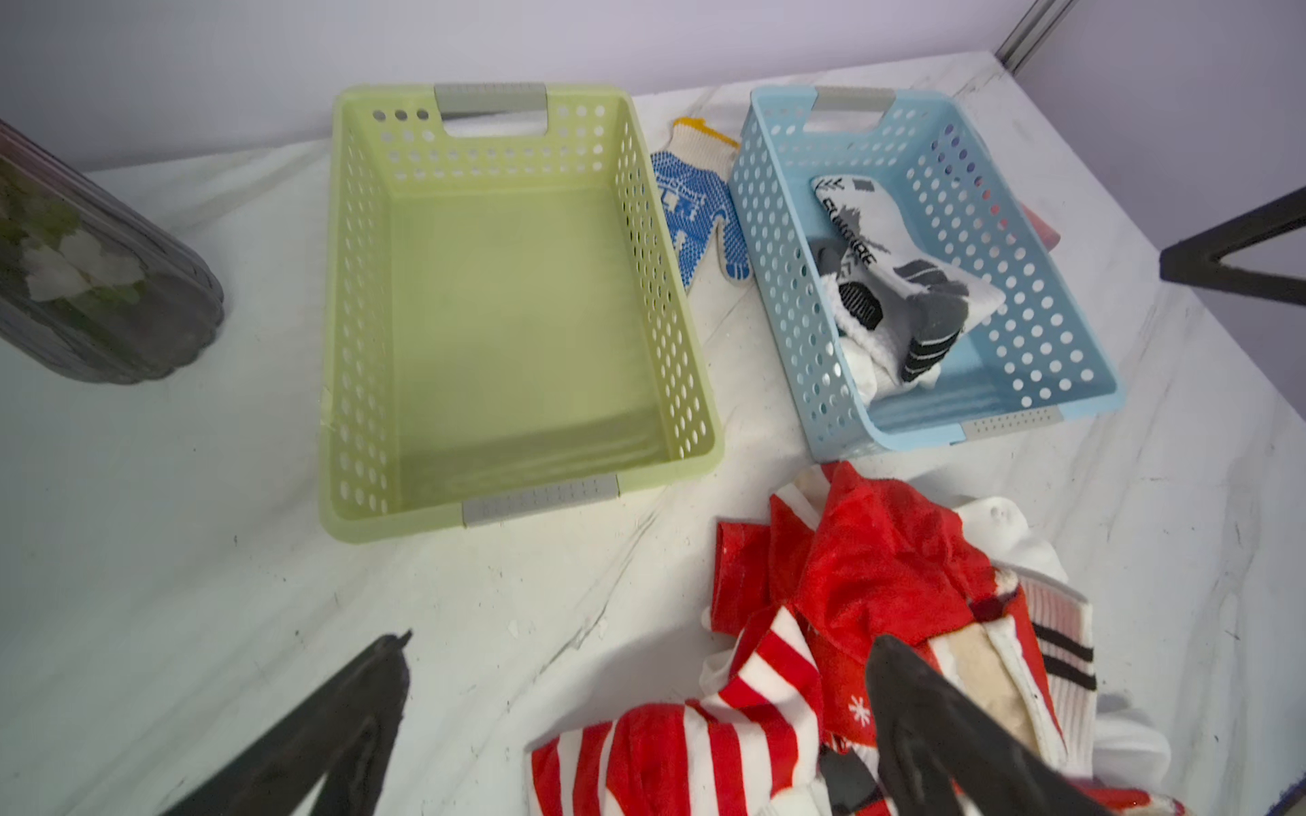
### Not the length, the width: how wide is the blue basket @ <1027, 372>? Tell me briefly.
The blue basket @ <1027, 372> measures 22.3 cm across.

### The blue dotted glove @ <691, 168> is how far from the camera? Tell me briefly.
In camera coordinates, the blue dotted glove @ <691, 168> has a depth of 44.0 cm.

